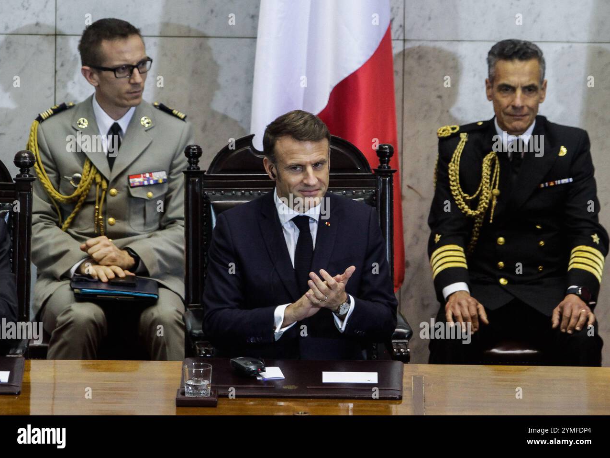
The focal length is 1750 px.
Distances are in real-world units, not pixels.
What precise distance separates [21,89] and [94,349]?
7.20 ft

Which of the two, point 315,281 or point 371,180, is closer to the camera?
point 315,281

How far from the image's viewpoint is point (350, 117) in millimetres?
7770

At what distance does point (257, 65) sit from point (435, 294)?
1.86 meters

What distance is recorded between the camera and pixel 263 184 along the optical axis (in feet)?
21.6

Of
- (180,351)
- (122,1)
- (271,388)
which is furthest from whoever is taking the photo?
(122,1)

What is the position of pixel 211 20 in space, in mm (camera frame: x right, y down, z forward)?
(-460, -1025, 8609)

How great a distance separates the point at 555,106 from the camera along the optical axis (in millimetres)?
8649

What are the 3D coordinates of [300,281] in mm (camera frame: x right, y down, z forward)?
(-16, 173, 5773)

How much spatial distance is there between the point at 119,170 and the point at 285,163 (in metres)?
1.84

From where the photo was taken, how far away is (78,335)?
6621 mm

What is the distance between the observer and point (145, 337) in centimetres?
689

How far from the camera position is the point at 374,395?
4.43m

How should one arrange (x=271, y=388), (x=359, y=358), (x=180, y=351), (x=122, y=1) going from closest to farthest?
1. (x=271, y=388)
2. (x=359, y=358)
3. (x=180, y=351)
4. (x=122, y=1)

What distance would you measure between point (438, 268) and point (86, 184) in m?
1.54

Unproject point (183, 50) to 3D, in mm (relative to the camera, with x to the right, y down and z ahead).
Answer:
(-598, -881, 8625)

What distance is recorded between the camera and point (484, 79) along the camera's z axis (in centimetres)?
872

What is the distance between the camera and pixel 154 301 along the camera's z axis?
6.88 m

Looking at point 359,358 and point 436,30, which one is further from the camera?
point 436,30

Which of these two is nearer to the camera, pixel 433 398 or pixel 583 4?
pixel 433 398

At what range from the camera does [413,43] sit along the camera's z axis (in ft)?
28.4

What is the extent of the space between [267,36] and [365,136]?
2.05 feet

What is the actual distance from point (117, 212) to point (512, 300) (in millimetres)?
1748
